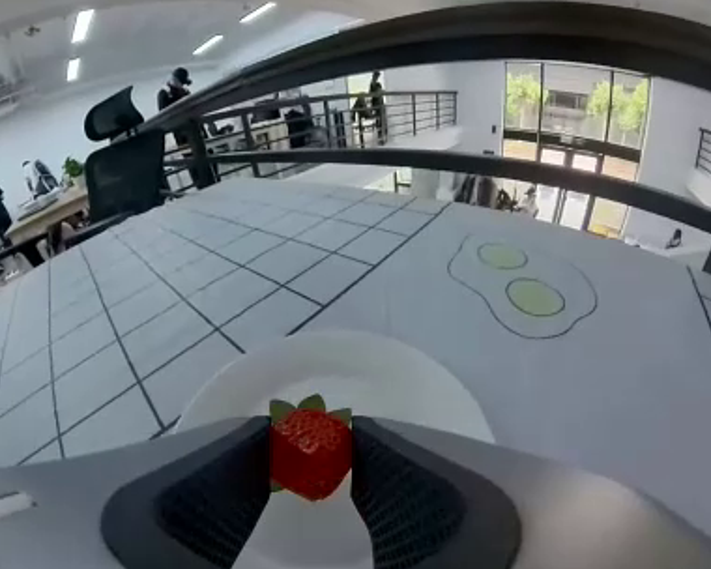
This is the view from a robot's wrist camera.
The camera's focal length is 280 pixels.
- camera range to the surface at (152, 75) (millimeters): 4239
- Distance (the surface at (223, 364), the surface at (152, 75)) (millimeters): 7409
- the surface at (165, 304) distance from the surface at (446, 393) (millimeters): 244
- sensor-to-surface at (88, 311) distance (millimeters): 223
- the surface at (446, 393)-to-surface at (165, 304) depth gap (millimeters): 90
